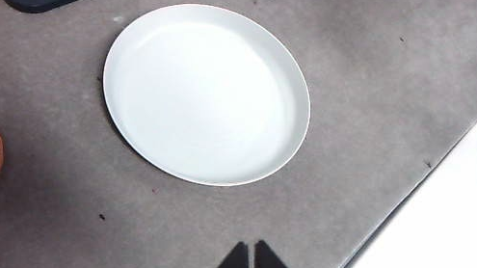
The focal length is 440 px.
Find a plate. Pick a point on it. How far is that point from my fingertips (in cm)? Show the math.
Where the fingertips would meet: pixel (255, 254), depth ≈ 12.3 cm
Plate: pixel (207, 94), depth ≈ 39.8 cm
Forward = object depth - fingertip depth = 39.8 - 12.3 = 27.5 cm
Right of the fingertips ≈ -4.1 cm
Down from the fingertips ≈ -7.9 cm
Distance = √(forward² + right² + down²) = √(27.5² + (-4.1)² + (-7.9)²) = 28.9 cm
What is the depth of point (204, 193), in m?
0.36
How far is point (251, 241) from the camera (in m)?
0.36
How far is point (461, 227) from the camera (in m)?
0.43
